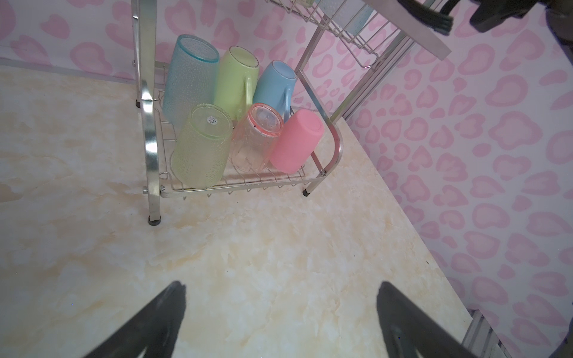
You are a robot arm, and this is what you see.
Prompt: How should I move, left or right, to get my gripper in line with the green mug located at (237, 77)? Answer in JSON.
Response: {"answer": "left"}

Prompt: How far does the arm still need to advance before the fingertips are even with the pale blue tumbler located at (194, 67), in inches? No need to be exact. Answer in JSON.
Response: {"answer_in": 10}

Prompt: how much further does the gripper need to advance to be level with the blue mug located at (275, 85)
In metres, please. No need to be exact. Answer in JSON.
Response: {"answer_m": 0.37}

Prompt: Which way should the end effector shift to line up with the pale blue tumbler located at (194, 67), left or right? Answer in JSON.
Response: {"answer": "left"}

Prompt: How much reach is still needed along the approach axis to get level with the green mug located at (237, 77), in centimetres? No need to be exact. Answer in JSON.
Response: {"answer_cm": 33}

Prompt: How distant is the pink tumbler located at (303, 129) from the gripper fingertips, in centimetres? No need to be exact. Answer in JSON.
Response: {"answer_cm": 28}

